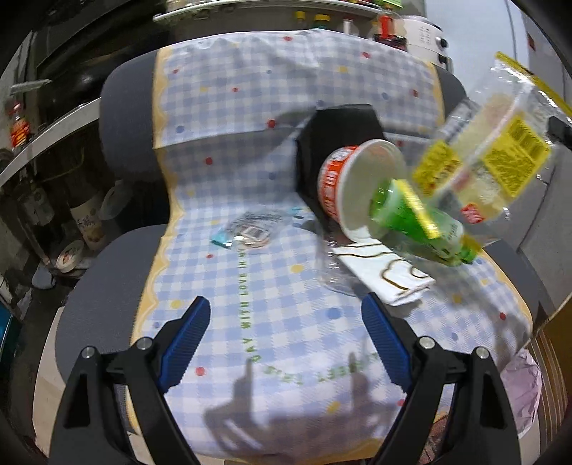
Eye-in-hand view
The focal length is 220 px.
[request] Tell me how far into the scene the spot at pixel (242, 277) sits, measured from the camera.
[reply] 26.9 cm.
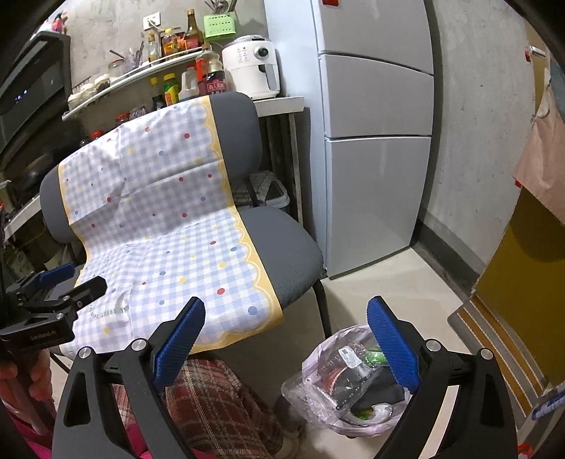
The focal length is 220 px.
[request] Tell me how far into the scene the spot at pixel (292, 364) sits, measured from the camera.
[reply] 67.1 cm.
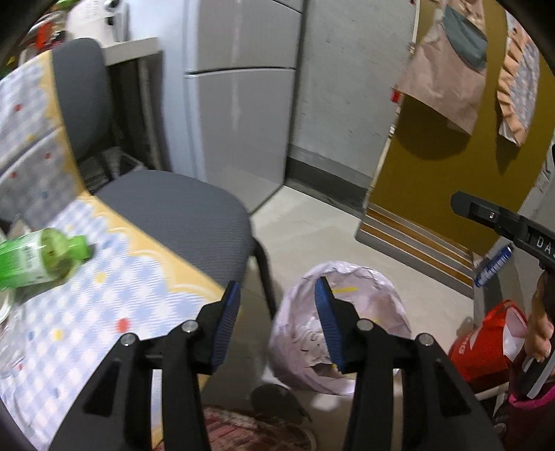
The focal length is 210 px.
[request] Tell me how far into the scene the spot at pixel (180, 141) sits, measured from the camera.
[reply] 53.5 cm.
